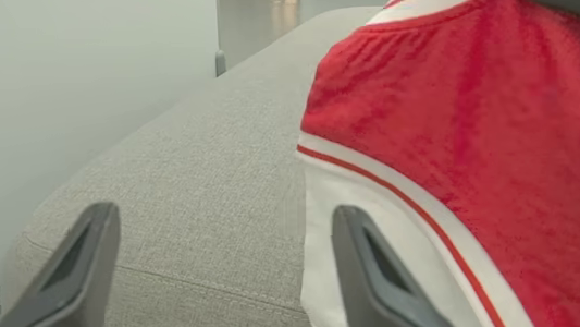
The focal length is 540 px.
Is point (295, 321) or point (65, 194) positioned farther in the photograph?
point (65, 194)

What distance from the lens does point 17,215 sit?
0.747m

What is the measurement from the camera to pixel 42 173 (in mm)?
792

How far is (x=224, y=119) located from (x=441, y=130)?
38.6 centimetres

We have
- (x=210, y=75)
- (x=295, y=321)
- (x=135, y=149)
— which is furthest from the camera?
(x=210, y=75)

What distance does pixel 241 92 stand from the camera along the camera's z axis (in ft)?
2.146

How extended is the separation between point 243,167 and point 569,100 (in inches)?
12.08

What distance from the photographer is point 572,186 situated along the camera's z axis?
0.625 feet

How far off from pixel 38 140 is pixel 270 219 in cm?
52.5

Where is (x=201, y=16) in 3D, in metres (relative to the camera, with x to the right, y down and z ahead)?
(-0.202, -0.337, 1.243)

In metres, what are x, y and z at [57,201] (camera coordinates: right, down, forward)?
(-0.209, 0.034, 0.460)

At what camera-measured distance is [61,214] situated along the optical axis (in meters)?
0.437

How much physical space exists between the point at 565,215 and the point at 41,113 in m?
0.752

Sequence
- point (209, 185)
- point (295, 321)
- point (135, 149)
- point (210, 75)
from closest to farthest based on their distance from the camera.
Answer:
1. point (295, 321)
2. point (209, 185)
3. point (135, 149)
4. point (210, 75)

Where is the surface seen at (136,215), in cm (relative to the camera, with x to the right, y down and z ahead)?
(-12.3, 4.2, 42.2)

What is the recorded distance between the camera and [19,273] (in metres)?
0.420

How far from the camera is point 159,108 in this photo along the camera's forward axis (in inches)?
43.63

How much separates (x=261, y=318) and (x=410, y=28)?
0.713 feet

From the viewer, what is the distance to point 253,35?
2.731 meters

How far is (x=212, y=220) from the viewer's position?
408 mm

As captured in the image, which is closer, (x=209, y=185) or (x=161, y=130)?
(x=209, y=185)

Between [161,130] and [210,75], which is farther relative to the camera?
[210,75]

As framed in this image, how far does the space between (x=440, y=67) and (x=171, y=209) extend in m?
0.269
